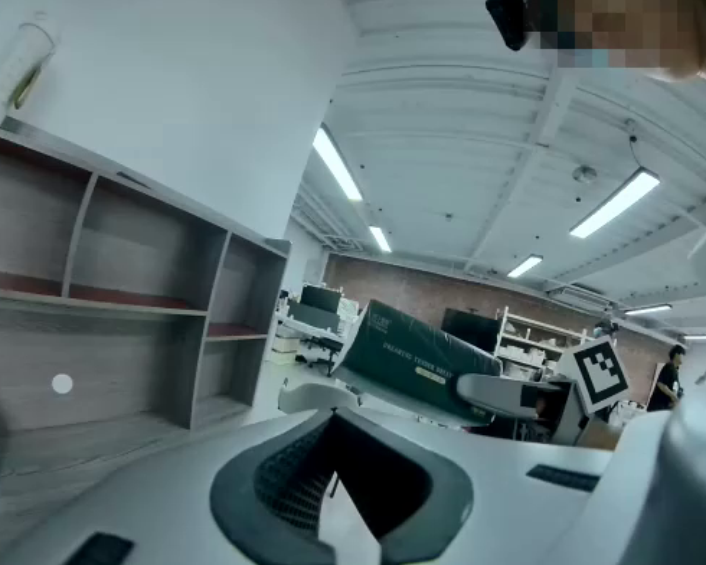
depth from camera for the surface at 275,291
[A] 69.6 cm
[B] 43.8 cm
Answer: [A]
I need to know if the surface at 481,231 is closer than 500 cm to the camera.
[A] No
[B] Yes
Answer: [B]
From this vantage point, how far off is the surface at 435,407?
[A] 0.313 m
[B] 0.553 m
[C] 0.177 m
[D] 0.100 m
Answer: [C]
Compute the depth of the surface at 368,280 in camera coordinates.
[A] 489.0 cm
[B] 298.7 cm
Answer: [A]
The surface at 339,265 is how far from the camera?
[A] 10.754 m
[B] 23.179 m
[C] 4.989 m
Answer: [C]
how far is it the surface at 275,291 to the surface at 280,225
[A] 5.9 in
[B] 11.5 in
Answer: [B]
